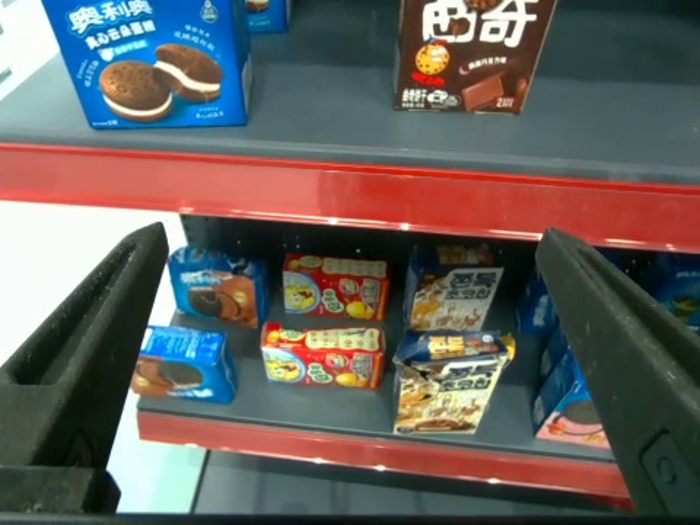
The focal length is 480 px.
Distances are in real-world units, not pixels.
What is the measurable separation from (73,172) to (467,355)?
41.3 centimetres

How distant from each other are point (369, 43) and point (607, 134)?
22.3cm

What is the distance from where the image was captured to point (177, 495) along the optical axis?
86.3 centimetres

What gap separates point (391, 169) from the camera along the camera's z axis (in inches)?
12.31

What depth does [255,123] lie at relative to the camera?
0.333 meters

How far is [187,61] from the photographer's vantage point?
0.296m

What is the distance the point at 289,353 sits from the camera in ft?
1.969

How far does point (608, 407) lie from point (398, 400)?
1.549 ft

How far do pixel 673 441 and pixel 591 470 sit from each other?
623 millimetres

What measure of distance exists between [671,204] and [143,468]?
0.986 m

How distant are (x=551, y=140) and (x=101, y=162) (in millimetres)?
309

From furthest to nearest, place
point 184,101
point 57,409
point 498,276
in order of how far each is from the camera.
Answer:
point 498,276 → point 184,101 → point 57,409

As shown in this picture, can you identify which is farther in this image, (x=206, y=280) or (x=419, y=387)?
(x=206, y=280)

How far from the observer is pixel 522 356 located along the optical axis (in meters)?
0.693

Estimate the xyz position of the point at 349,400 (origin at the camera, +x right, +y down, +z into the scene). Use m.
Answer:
(-0.001, 0.185, 0.634)

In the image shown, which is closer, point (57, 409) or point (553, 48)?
point (57, 409)

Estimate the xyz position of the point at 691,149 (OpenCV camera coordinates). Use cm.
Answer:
(22.1, -7.3, 31.9)

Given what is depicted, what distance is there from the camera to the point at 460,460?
0.610 metres

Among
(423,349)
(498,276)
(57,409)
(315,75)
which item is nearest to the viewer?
(57,409)

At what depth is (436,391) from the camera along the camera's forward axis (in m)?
0.544

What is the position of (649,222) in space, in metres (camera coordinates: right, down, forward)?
(0.191, -0.026, 0.313)

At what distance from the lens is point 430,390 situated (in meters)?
0.541
